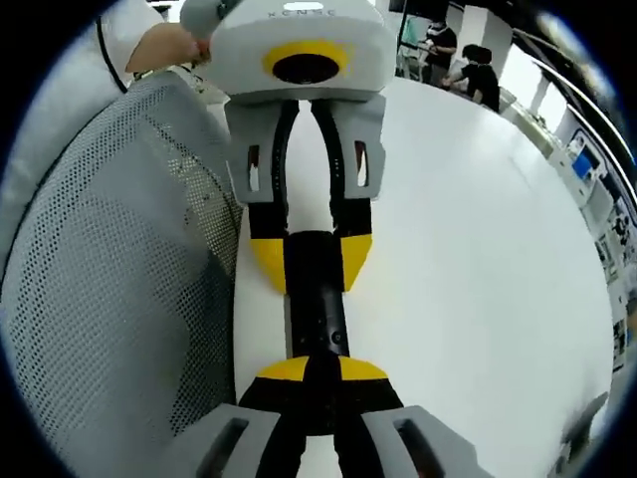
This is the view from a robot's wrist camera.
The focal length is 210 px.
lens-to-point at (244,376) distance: 12.7 centimetres.
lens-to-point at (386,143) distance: 26.1 centimetres.
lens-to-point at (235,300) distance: 15.4 centimetres.
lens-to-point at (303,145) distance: 24.7 centimetres.
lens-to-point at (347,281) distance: 14.6 centimetres.
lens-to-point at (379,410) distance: 5.6 centimetres.
